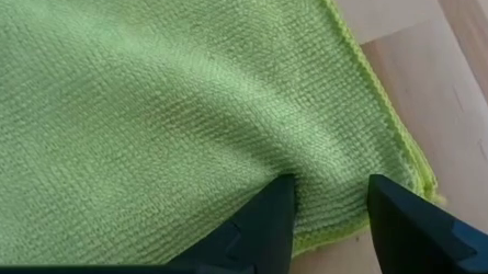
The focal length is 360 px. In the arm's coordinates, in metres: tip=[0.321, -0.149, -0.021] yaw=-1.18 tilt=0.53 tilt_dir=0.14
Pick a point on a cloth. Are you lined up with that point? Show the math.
Cloth: at (326, 189)
Spot straight below the gripper: (331, 190)
Gap right in the image ≈ -0.003 m
Gap up in the image ≈ 0.000 m
Image right, in the arm's axes = (cos(yaw), sin(yaw)) = (cos(-1.18), sin(-1.18)) = (0.381, -0.925)
Image up, in the arm's axes = (-sin(yaw), cos(yaw)) = (0.925, 0.381)
Move = gap right × image right + gap up × image up = -0.003 × (0.381, -0.925) + 0.000 × (0.925, 0.381) = (-0.001, 0.003) m
Goal = tip + move = (0.321, -0.149) + (-0.001, 0.003) = (0.320, -0.146) m
Distance to move = √((-0.001)² + 0.003²) = 0.003 m
Lined up (within 0.02 m)? 0.003 < 0.02, so yes
